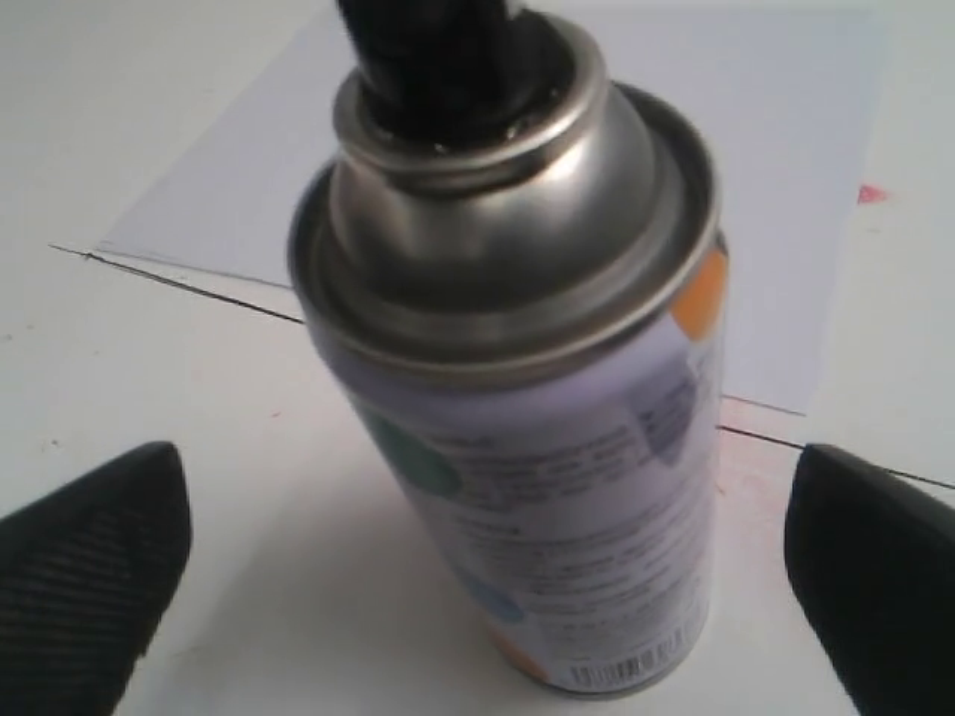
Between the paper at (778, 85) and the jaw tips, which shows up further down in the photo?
the jaw tips

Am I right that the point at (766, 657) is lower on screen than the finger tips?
yes

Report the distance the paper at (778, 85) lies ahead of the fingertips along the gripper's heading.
22.9 cm

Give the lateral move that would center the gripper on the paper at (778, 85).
12.9 cm to the right

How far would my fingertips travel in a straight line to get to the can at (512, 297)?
5.3 cm

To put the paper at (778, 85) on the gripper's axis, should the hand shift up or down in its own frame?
up

